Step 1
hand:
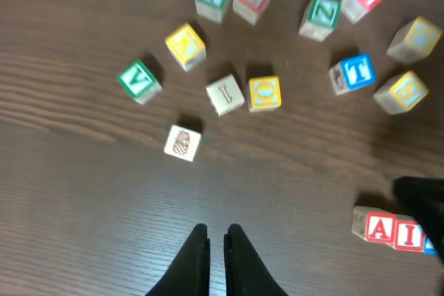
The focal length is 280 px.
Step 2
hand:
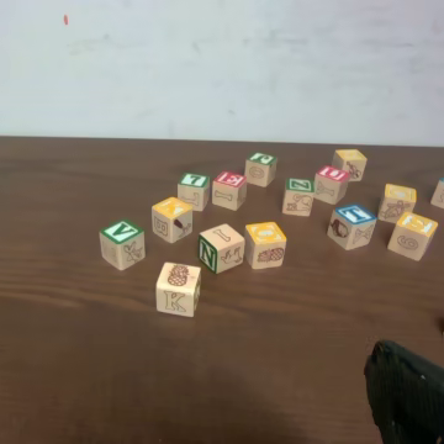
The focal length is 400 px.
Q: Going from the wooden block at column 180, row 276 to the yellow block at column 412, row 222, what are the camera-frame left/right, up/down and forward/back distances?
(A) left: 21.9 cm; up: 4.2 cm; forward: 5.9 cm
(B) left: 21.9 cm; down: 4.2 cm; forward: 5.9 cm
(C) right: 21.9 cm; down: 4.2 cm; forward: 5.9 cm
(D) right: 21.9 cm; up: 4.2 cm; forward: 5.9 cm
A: D
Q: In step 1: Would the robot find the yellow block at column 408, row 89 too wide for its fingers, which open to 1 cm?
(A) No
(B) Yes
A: B
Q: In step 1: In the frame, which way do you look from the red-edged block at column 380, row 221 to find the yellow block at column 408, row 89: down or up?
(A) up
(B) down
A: A
